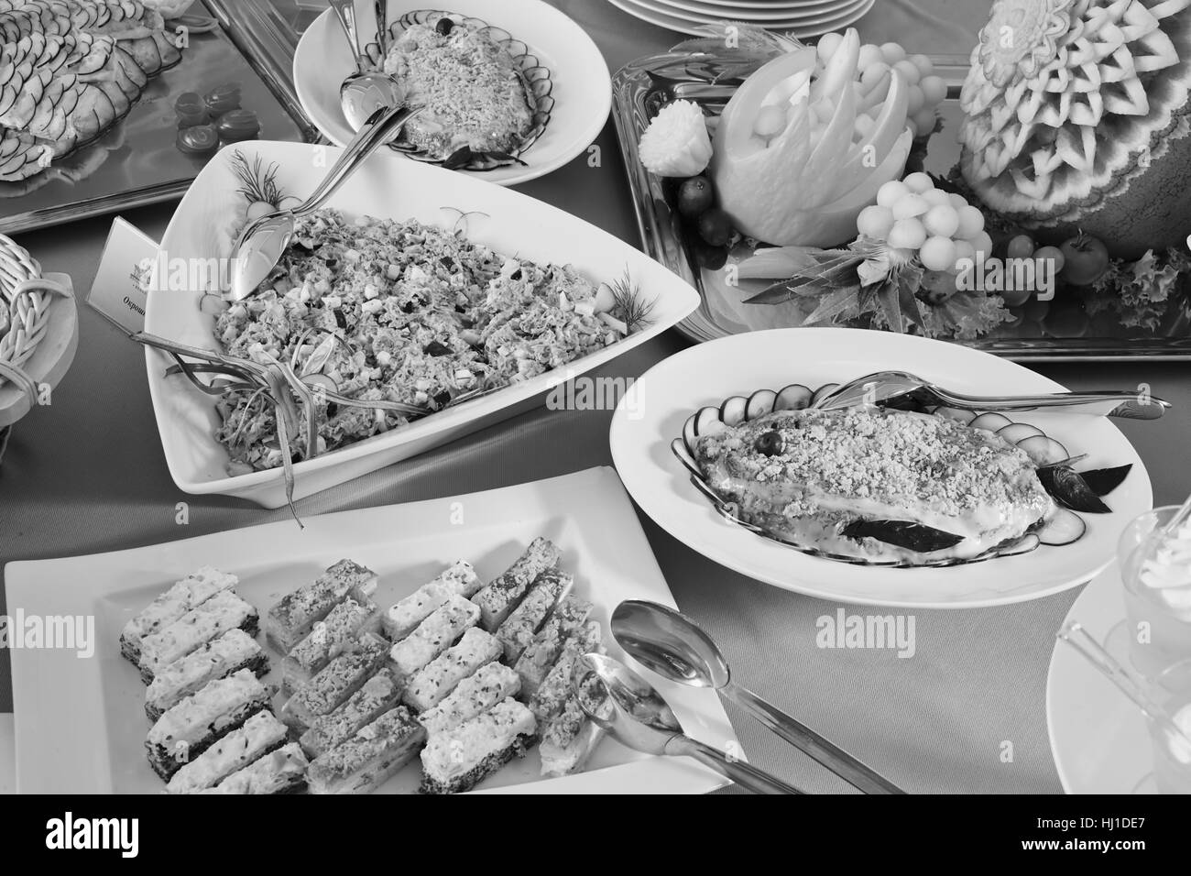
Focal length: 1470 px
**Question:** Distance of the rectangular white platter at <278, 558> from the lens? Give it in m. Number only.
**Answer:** 0.898

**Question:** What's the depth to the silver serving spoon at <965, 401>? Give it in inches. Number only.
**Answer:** 38.5

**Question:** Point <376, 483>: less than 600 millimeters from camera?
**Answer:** No

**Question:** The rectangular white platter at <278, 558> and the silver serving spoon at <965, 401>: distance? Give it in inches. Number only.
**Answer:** 18.0

